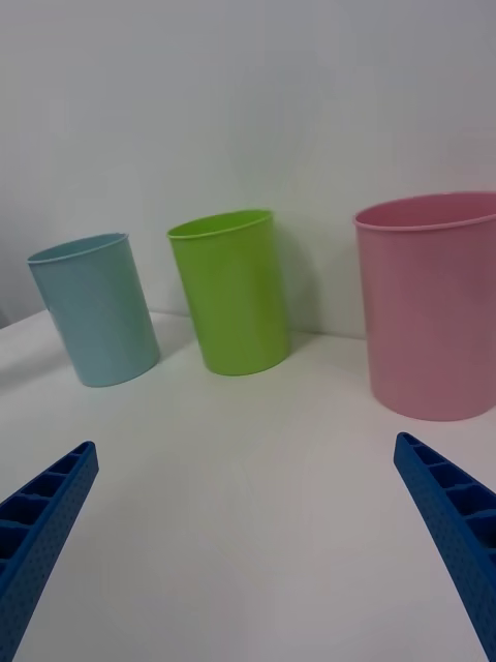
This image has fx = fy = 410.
Give the depth of the point at x=380, y=360 relative to the camera.
[A] 11.2 in
[B] 17.7 in
B
Based on this photo, what's the distance between the point at x=440, y=567 and the point at x=406, y=372?
[A] 73.2 in
[B] 33.8 in
[C] 15.6 in
[D] 7.2 in
D
Figure out whether the point at x=301, y=605 or the point at x=308, y=125 is nearer the camera.
[A] the point at x=308, y=125
[B] the point at x=301, y=605
B
i need the depth for the point at x=330, y=154
[A] 40.9 in
[B] 20.4 in
B
Estimate the camera's range to the point at x=114, y=212.
[A] 16.7 in
[B] 32.7 in
B
How far does the point at x=406, y=372 lie from the point of view of this shot?
[A] 16.8 in
[B] 28.3 in
A
How far away does the point at x=440, y=567 sit from the point where this was shot?
[A] 12.1 in
[B] 3.8 in
[C] 6.8 in
A
Next, the distance between the point at x=308, y=125 and the point at x=380, y=360.
[A] 21.6 in
[B] 12.2 in
B
